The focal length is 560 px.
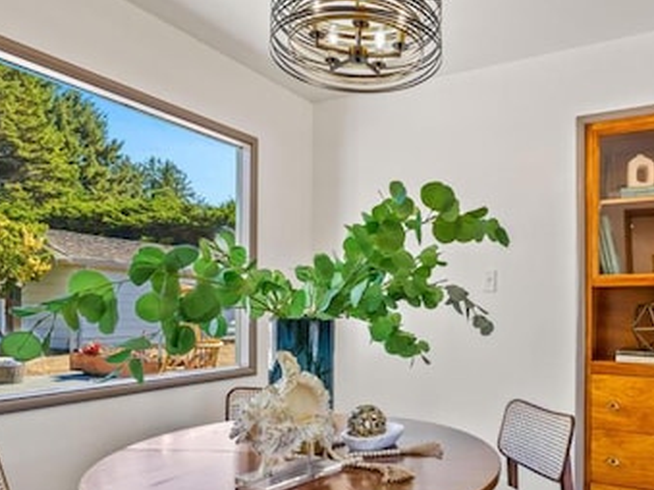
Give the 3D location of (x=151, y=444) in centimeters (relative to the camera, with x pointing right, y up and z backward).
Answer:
(-53, -63, -180)

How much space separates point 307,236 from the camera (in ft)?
11.6

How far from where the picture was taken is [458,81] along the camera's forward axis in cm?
304

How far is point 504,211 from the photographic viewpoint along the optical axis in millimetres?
2794

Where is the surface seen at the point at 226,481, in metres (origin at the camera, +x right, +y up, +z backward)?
(-0.24, -0.59, -1.39)

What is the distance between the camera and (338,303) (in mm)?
1470

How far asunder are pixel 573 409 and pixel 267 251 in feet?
6.00

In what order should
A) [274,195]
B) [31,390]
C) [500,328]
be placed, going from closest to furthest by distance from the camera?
[31,390]
[500,328]
[274,195]

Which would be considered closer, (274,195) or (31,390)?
(31,390)

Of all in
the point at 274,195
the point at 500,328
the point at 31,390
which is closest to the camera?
the point at 31,390

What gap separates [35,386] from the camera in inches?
88.6

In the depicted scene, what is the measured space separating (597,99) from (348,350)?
1.90m

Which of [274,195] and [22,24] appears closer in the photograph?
[22,24]

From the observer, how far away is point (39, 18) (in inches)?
91.3

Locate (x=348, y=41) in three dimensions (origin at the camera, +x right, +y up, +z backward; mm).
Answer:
(78, 592, -1749)

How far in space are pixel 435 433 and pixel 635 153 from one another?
1662mm

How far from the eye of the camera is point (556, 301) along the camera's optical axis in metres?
2.57

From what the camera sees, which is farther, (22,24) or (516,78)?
(516,78)

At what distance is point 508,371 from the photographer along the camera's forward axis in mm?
2693

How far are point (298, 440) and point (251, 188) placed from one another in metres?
2.00

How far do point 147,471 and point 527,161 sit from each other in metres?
2.18

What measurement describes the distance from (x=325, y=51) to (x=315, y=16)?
0.17 metres

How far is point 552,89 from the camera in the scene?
2.72 metres
